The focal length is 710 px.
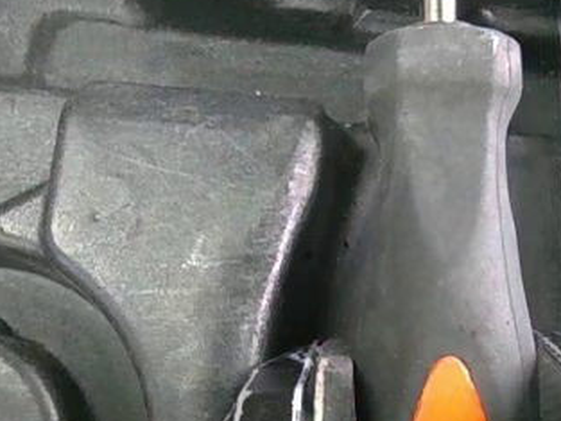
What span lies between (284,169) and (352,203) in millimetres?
10

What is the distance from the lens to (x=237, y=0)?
11.2 centimetres

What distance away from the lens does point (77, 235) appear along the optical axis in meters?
0.093

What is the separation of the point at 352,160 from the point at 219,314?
1.12 inches

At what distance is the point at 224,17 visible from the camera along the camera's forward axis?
11.4 cm

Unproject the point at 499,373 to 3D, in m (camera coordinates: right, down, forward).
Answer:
(0.025, 0.018, 0.076)

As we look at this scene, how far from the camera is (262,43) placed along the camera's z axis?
11.6 centimetres

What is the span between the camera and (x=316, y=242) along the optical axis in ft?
0.315

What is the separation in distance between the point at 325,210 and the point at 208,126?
0.019 meters

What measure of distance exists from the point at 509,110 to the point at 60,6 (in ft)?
0.230

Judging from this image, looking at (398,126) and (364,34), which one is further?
(364,34)

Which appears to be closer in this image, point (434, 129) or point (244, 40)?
point (434, 129)

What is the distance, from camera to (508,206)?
8.5 centimetres

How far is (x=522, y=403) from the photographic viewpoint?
76 millimetres

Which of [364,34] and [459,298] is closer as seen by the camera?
[459,298]

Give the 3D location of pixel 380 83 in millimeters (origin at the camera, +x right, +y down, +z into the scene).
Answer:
(13, -16, 91)

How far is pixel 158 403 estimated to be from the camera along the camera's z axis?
8.7 cm

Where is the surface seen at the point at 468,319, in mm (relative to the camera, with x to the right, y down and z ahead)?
(21, 12, 78)

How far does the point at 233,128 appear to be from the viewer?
0.325ft
